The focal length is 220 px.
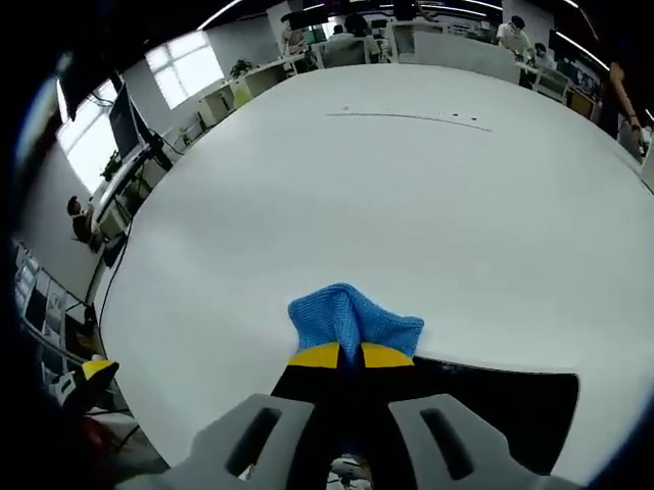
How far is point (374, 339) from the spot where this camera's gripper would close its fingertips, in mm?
19

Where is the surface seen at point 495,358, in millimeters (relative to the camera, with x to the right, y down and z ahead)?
(110, 78, 107)

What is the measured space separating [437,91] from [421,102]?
0.118m

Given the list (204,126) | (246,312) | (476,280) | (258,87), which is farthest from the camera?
(204,126)

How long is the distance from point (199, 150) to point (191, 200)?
26.7cm

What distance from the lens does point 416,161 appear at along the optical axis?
22.9 centimetres

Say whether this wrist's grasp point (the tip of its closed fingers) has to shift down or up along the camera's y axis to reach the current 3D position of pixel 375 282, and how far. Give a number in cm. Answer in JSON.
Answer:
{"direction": "up", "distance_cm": 3.0}

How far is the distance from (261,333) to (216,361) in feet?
0.181

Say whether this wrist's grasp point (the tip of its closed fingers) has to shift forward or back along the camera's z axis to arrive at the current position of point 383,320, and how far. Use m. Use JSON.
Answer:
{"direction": "back", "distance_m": 0.018}

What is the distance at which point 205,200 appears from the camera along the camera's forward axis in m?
0.282

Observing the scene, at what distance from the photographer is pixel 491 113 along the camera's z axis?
290 millimetres

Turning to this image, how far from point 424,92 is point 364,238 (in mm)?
438

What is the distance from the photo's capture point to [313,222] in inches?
8.15

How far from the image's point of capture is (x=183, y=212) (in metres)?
0.284

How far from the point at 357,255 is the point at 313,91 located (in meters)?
0.568

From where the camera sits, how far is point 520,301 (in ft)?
0.400

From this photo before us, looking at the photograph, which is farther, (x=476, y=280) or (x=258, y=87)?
(x=258, y=87)

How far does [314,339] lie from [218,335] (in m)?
0.103

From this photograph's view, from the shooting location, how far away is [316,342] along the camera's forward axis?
0.122 meters

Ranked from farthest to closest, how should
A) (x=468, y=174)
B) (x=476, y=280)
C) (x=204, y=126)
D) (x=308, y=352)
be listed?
(x=204, y=126) → (x=468, y=174) → (x=476, y=280) → (x=308, y=352)

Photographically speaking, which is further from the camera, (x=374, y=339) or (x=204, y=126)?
(x=204, y=126)

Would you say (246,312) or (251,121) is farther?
(251,121)

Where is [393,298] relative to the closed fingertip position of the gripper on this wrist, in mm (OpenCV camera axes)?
(29, -19, 23)

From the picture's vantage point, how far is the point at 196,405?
0.123 meters

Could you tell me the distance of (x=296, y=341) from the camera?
5.78 inches

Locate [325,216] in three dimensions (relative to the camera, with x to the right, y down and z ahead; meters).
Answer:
(-0.013, -0.031, 0.207)

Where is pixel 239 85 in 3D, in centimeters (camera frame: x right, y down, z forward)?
(-162.2, -266.6, 245.6)
